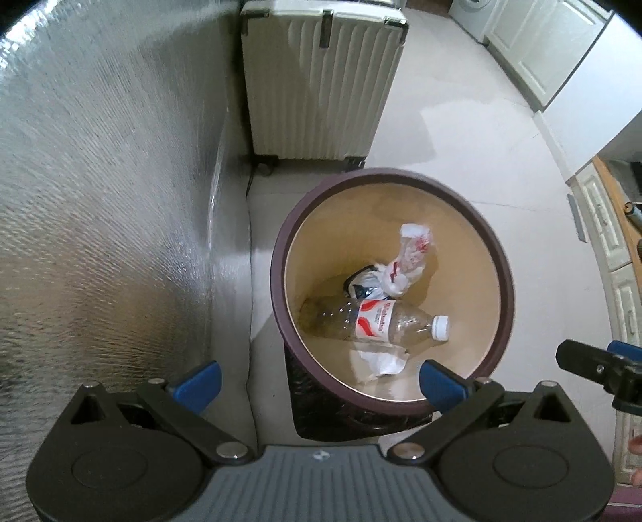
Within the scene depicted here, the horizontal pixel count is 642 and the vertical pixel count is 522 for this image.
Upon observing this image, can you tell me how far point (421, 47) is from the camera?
122.0 centimetres

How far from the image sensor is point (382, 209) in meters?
0.344

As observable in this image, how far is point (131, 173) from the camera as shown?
174 millimetres

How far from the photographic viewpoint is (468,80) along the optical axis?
1167 millimetres

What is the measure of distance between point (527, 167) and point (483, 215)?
473 millimetres

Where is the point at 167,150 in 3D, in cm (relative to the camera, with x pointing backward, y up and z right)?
(-23.5, 13.6, -14.5)

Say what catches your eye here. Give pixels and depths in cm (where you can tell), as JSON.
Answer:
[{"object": "cream ribbed suitcase", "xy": [321, 80], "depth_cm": 55.1}, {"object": "clear plastic bottle", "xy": [385, 321]}]

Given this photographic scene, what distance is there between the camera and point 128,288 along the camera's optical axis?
0.180m

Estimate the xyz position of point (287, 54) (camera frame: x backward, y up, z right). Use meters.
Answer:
(-0.472, 0.495, -0.066)

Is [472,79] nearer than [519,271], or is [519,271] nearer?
[519,271]

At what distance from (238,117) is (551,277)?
114.9 centimetres

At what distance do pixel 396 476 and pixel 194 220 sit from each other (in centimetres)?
35.3

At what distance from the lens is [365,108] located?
637 mm

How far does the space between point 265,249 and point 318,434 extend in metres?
0.510

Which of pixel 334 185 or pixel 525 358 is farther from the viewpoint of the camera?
pixel 525 358

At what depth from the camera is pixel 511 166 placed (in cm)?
100.0

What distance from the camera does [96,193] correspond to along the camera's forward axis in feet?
0.436

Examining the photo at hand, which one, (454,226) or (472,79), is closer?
(454,226)
